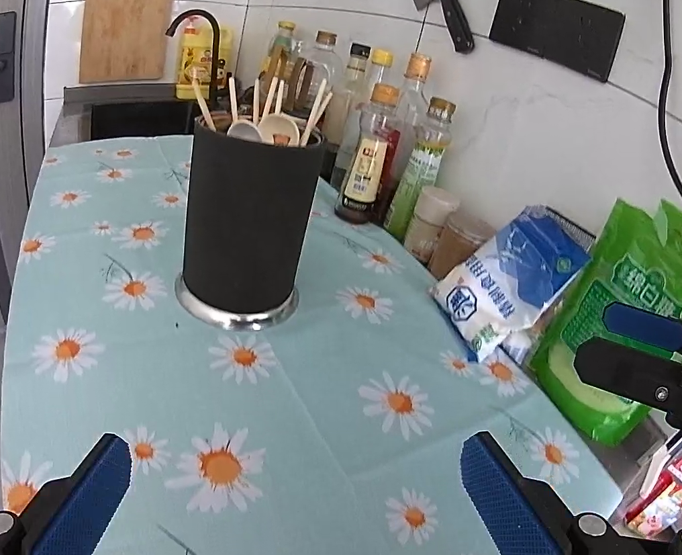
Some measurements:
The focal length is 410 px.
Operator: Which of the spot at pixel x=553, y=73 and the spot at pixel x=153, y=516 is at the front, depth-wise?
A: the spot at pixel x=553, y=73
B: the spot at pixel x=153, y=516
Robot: B
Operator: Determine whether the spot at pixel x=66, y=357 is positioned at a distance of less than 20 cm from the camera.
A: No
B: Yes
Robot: A
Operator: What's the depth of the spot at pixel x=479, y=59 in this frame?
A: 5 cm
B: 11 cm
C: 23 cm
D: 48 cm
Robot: D
